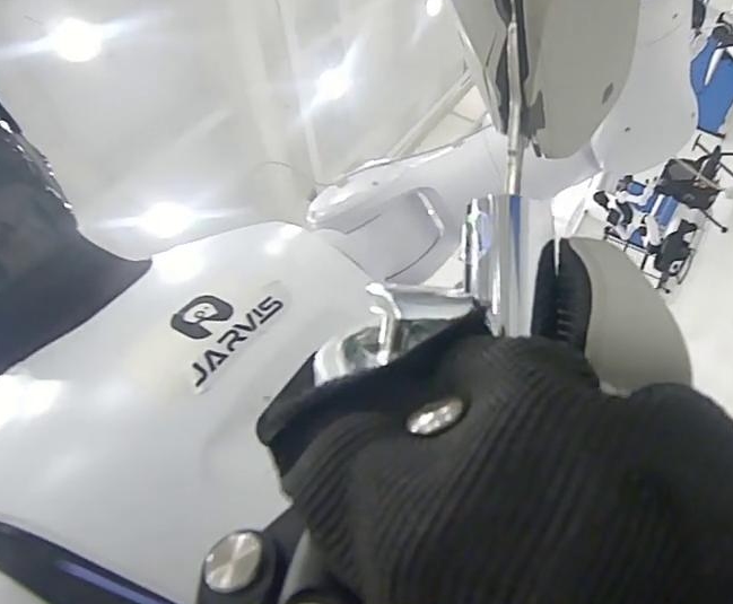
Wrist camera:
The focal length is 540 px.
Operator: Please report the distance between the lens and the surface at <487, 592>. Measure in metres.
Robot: 0.044 m
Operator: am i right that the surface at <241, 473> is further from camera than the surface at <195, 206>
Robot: no
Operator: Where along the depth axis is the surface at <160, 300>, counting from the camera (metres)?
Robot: 0.390 m
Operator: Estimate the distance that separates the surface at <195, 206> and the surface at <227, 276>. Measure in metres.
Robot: 4.321 m
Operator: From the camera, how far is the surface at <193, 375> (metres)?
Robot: 0.344 m
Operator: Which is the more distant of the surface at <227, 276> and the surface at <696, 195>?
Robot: the surface at <696, 195>
